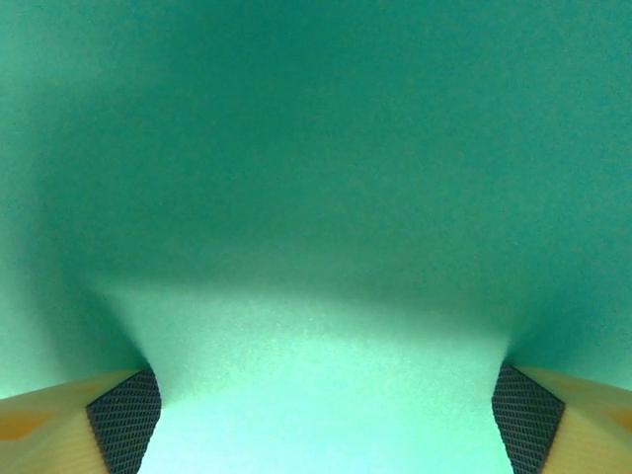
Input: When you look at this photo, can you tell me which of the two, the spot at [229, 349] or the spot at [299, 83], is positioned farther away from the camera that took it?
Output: the spot at [229, 349]
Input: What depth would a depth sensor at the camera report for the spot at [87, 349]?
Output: about 8.6cm
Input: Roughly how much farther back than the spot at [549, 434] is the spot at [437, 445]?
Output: about 3.1cm
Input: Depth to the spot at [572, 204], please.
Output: about 7.2cm
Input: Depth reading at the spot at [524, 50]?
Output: about 6.0cm
